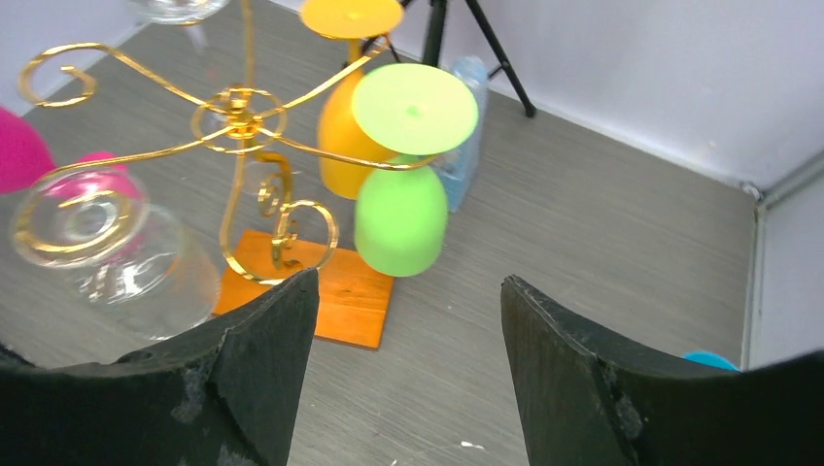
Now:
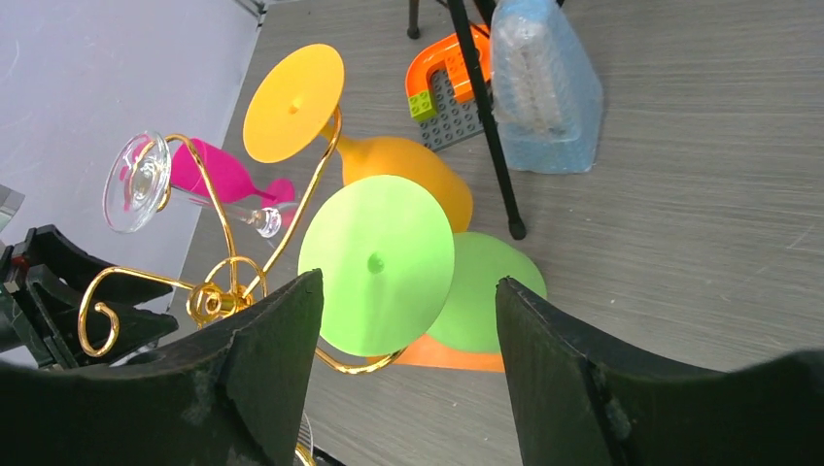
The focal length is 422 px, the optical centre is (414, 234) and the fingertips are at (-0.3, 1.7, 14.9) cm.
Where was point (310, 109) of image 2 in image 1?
[366, 23]
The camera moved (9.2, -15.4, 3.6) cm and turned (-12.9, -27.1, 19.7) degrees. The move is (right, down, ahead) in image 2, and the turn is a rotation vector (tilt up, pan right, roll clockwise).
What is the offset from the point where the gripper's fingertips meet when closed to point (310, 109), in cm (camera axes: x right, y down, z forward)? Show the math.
Match in image 1: (366, 23)
Lens distortion: small
Corrected for the turn = (366, 23) rotated by (12.9, 27.1, -19.7) degrees = (475, -120)
Parallax in y = -120 - 109 = -229 px
Pixels from centre = -120 - 234 = -354 px
Depth = (focal length · move down - pixels from centre · move ahead) / parallax = (422 · (-15.4) - (-354) · 3.6) / (-229) = (-6498.8 - (-1274.4)) / (-229) = -5224.4 / (-229) = 22.8 cm
Right of the camera = (x - centre x) · depth / focal length = (310 - 414) · 22.8 / 422 = -5.6 cm
Down from the camera = (y - centre y) · depth / focal length = (109 - 234) · 22.8 / 422 = -6.8 cm
Offset = (right, down, depth) - fingertips = (-5.6, -6.8, 22.8) - (-0.3, 1.7, 14.9) = (-5.3, -8.5, 7.9) cm
Between the fingers? no
